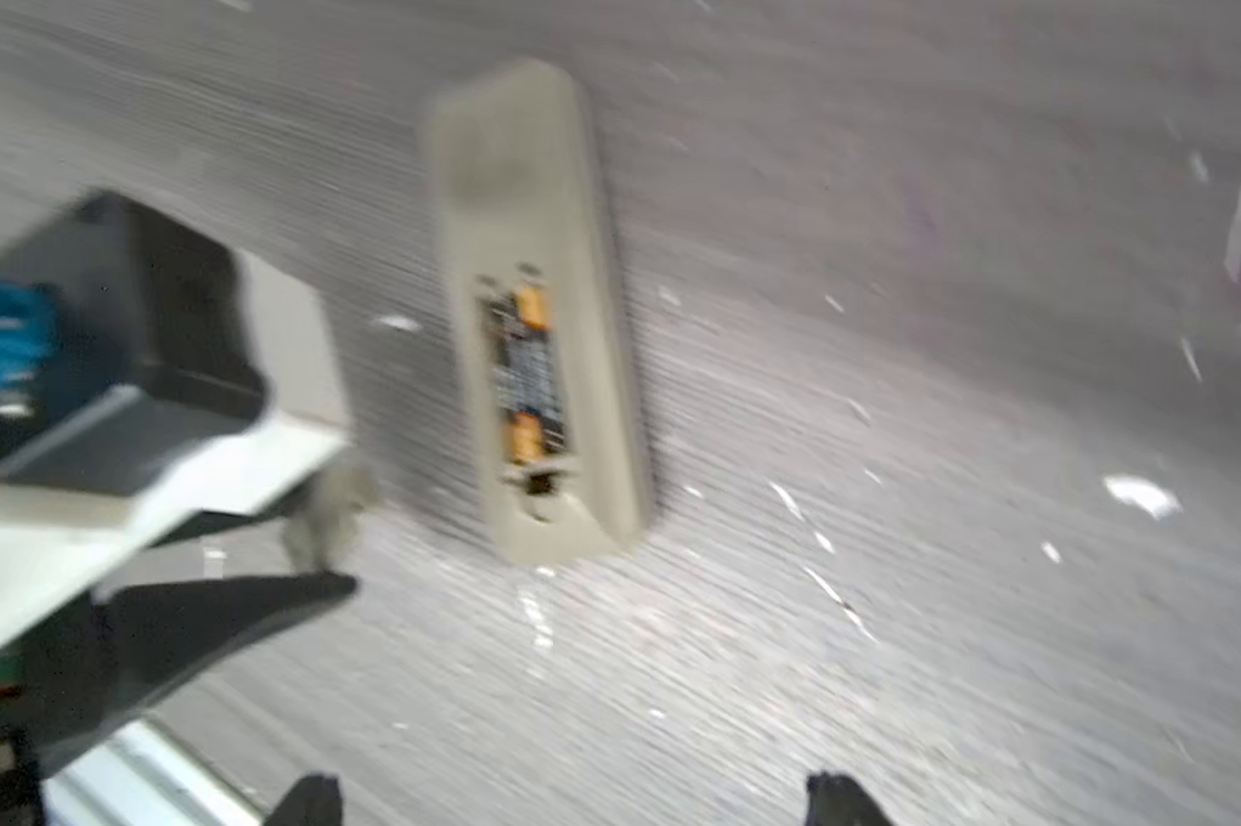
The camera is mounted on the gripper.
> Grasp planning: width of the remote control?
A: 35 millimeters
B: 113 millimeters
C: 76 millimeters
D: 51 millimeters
D
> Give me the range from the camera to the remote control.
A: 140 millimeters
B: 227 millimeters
B
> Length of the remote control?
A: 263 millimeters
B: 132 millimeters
B
